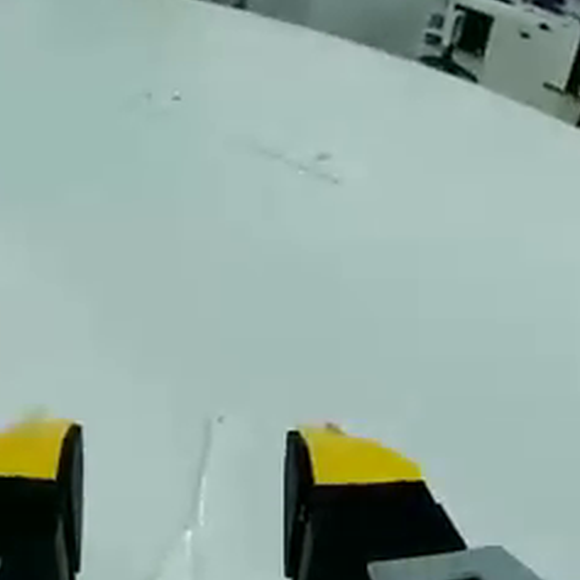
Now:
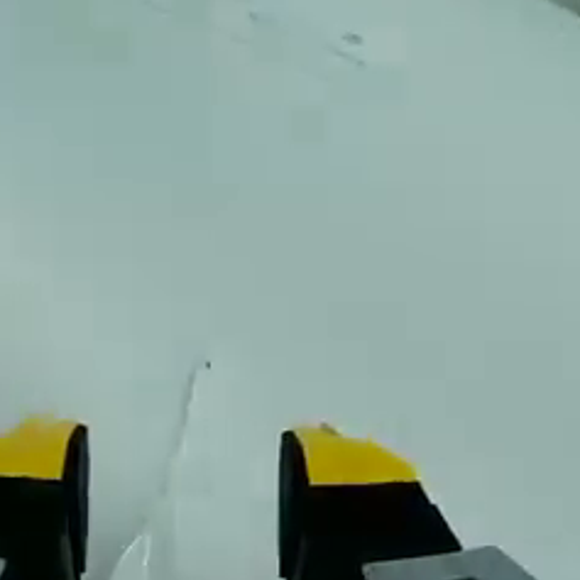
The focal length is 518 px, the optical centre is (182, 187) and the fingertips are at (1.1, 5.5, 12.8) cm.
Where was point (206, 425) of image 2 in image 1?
[222, 466]
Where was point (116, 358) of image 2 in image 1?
[142, 415]
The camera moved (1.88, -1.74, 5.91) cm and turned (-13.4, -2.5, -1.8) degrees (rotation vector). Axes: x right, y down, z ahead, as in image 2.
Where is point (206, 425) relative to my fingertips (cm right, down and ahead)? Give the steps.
Same point in image 1: (222, 466)
Lens distortion: too large to triangulate
Depth ≈ 20.3 cm
Right of the camera ≈ 1.0 cm
Down from the camera ≈ 10.1 cm
Offset = (right, down, depth) - fingertips = (1.0, 10.1, 20.3) - (1.1, 5.5, 12.8) = (-0.1, 4.6, 7.5) cm
If I closed now, would that point be between the fingertips? no
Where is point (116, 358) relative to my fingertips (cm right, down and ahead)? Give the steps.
Same point in image 1: (142, 415)
Lens distortion: too large to triangulate
Depth ≈ 22.1 cm
Right of the camera ≈ -3.0 cm
Down from the camera ≈ 7.6 cm
Offset = (right, down, depth) - fingertips = (-3.0, 7.6, 22.1) - (1.1, 5.5, 12.8) = (-4.1, 2.1, 9.3) cm
If I closed now, would that point be between the fingertips? no
